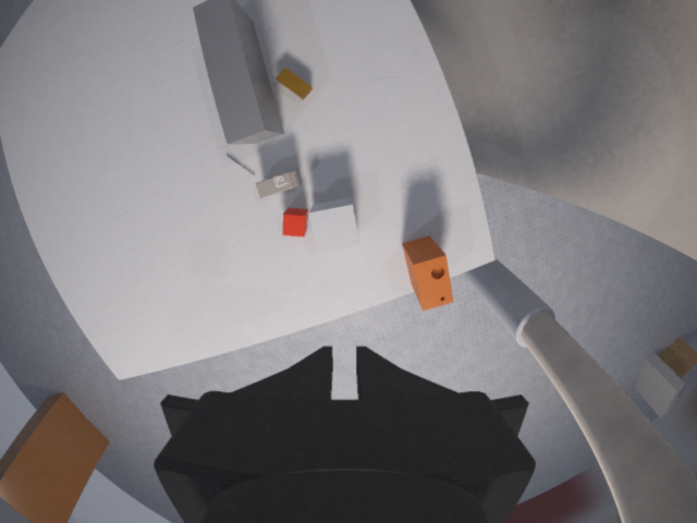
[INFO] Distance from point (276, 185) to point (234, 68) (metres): 0.148 m
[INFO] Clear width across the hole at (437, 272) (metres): 0.017 m
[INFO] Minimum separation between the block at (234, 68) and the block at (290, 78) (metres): 0.011 m
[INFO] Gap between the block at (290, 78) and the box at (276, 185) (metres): 0.090 m
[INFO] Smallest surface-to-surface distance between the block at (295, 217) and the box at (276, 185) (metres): 0.026 m
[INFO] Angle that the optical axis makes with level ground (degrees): 68°
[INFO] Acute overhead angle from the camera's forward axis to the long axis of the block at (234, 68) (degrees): 13°
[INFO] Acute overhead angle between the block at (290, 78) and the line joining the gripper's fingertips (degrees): 40°
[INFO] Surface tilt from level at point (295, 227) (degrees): 0°
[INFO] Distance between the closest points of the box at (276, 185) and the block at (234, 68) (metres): 0.049 m
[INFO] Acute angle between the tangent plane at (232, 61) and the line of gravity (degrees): 90°
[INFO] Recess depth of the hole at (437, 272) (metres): 0.007 m
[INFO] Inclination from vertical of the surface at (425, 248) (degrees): 0°
